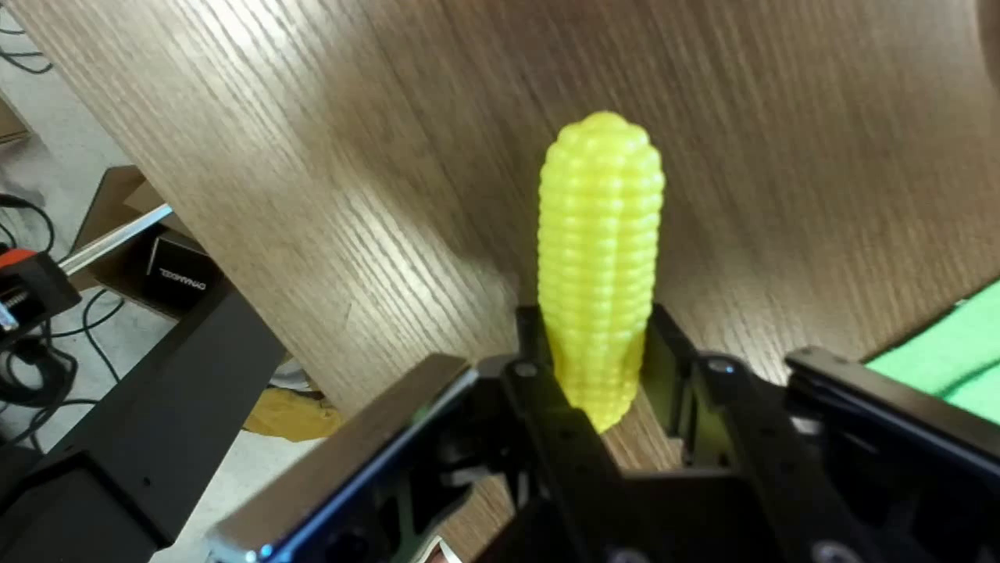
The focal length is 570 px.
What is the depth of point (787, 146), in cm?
16.7
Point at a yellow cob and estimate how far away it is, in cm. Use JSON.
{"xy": [602, 173], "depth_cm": 13.6}
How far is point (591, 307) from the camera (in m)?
0.149
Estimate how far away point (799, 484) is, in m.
0.085
